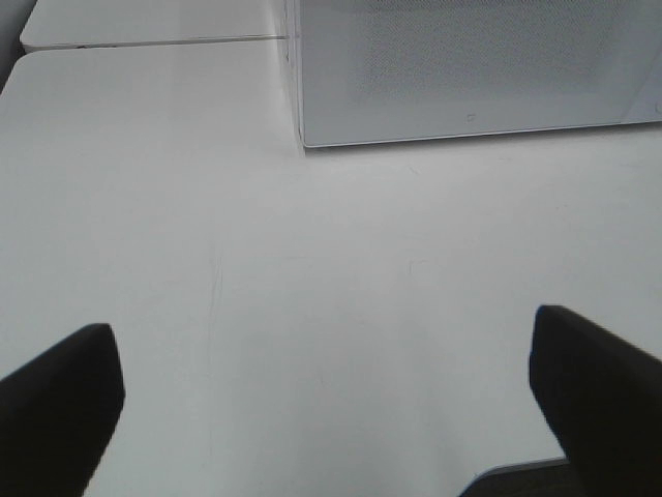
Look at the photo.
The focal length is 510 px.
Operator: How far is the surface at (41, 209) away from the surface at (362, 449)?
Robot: approximately 0.377 meters
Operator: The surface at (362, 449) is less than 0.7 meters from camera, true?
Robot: yes
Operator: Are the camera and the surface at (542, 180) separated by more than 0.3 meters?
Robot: yes
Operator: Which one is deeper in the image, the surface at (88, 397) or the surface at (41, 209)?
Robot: the surface at (41, 209)
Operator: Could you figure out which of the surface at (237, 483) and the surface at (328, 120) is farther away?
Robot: the surface at (328, 120)
